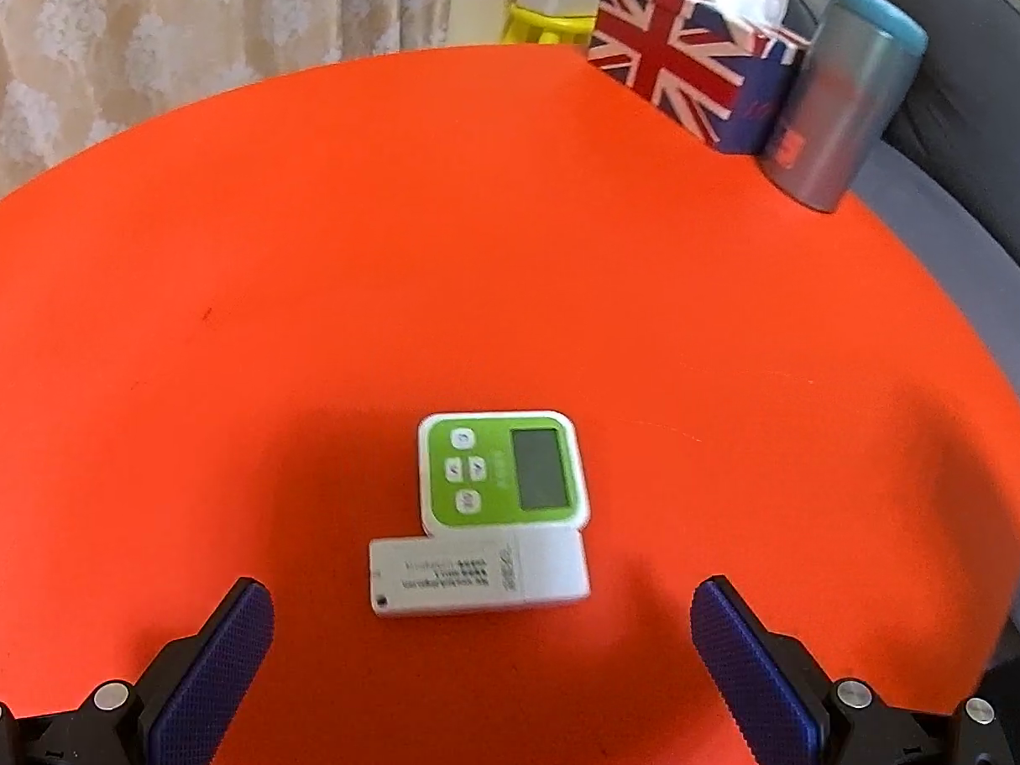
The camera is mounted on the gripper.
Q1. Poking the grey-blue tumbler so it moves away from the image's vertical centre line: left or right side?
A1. Left

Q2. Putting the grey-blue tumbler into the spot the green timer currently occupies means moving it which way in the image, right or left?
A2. Left

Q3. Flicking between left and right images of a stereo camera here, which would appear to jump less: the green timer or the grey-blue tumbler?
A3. The grey-blue tumbler

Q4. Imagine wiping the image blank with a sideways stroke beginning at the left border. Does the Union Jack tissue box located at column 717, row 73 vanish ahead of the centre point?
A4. No

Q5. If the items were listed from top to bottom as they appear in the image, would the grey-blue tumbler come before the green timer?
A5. Yes

